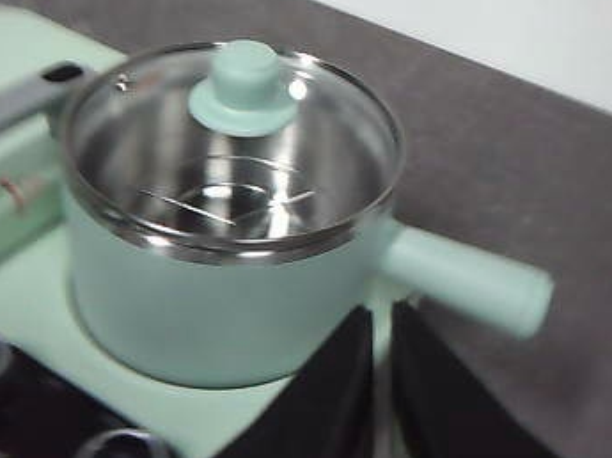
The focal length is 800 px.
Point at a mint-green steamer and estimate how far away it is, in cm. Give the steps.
Pixel: (231, 169)
Edges: (169, 48), (224, 386)
Apparent size = sqrt((224 - 169)^2 + (386 - 48)^2) = 342 px
Real size ≈ 16.8 cm
Distance from the camera = focal length * real size / apparent size = 800 * 16.8 / 342 = 39.3 cm
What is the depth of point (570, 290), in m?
0.542
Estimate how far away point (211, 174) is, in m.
0.430
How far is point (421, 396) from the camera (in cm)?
9.1
